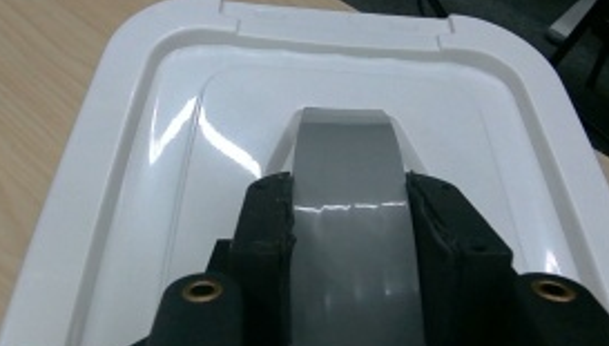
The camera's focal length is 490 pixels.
Let me know the depth of the surface at [536, 41]. Reply in plain English. Answer: In this image, the depth of the surface at [536, 41] is roughly 155.1 cm.
Range to the surface at [603, 97]? Reply in plain English. Answer: The estimated depth of the surface at [603, 97] from the camera is 141.3 cm.
The surface at [56, 121] closer than 15 cm to the lens? Answer yes or no. Answer: No.
Give the depth of the surface at [43, 88] relative to the camera. Reply in plain English. Answer: Along the camera's viewing axis, the surface at [43, 88] is 37.4 cm out.
Give the depth of the surface at [583, 47] relative to the camera. Reply in plain English. Answer: The surface at [583, 47] is at a depth of 153.0 cm.
In this photo, does the surface at [14, 106] lie less than 20 cm from the point the shot was taken from? Answer yes or no. Answer: No.
